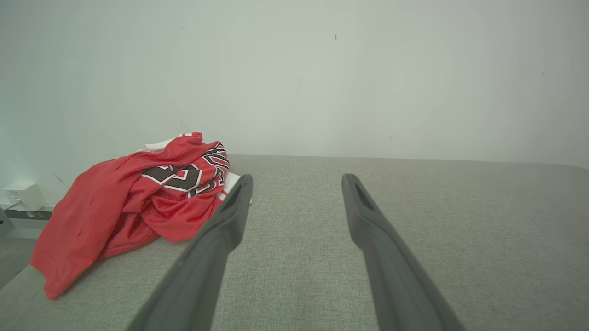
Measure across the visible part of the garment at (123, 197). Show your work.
Actual size ~ 11.2 cm
Endpoints: (107, 160), (145, 244)
Apparent size = sqrt((145 - 107)**2 + (244 - 160)**2) = 92 px
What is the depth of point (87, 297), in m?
0.20
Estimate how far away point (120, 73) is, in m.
0.56
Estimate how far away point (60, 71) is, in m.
0.55
